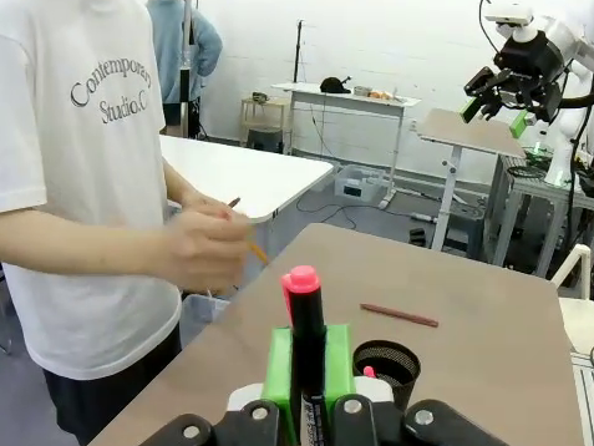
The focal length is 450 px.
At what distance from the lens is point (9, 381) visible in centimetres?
157.8

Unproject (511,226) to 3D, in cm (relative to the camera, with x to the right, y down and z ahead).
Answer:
(115.7, 1.1, 225.8)

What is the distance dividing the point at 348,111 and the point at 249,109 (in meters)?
0.966

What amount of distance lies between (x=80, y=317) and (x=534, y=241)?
2780 millimetres

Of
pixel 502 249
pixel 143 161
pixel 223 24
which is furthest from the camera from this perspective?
pixel 223 24

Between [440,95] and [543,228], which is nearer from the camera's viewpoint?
[543,228]

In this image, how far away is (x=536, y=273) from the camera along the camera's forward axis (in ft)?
7.586

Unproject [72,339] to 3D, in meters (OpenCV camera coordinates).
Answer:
(-0.345, 0.176, 0.620)

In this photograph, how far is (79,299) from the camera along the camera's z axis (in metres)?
0.610

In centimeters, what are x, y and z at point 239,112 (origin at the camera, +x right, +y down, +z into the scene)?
(-63.2, -121.4, 485.6)

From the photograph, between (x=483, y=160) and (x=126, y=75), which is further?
(x=483, y=160)

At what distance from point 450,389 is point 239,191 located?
2.700 ft

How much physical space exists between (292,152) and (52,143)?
161.96 inches

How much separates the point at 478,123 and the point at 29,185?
2844 millimetres

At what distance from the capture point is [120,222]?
614 millimetres

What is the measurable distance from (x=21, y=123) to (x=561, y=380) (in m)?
0.854

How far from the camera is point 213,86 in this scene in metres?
4.857

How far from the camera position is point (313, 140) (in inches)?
179.12

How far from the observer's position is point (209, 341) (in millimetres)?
663

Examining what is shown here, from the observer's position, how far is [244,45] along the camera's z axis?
178.32 inches

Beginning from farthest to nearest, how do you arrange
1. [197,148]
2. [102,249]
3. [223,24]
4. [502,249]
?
[223,24]
[502,249]
[197,148]
[102,249]

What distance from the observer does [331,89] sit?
3474 millimetres

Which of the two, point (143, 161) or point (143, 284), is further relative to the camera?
point (143, 284)
